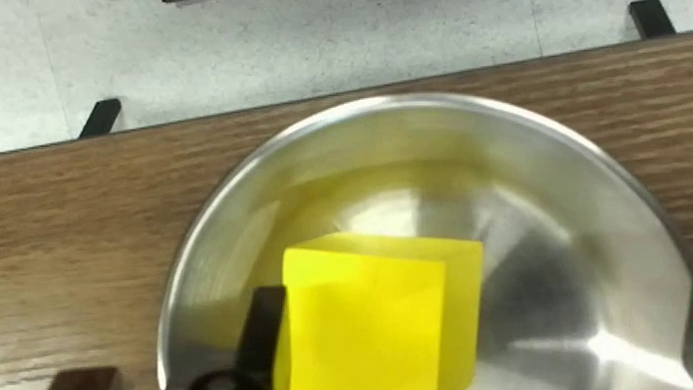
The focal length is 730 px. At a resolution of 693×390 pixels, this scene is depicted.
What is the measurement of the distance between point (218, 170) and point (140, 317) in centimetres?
5.1

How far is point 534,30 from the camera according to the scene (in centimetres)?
86.7

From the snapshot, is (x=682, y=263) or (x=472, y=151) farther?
(x=472, y=151)

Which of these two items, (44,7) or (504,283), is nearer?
(504,283)

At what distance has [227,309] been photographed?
205 millimetres

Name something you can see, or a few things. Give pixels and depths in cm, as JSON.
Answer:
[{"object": "silver pan", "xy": [560, 272], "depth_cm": 19.2}]

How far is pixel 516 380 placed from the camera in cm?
19.7

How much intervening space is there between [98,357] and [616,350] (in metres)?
0.15

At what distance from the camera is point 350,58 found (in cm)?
90.5

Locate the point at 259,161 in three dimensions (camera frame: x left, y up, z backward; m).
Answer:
(0.022, 0.008, -0.183)

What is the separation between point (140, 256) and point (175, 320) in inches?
1.18

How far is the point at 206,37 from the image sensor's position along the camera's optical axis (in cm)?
93.1

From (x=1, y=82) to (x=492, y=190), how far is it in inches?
37.19

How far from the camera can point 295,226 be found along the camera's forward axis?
7.91 inches

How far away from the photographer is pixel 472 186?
0.19 metres

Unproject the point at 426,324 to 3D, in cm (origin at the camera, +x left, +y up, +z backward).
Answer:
(-1.9, -3.1, -17.1)

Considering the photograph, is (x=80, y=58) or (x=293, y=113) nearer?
(x=293, y=113)

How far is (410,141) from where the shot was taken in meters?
0.19
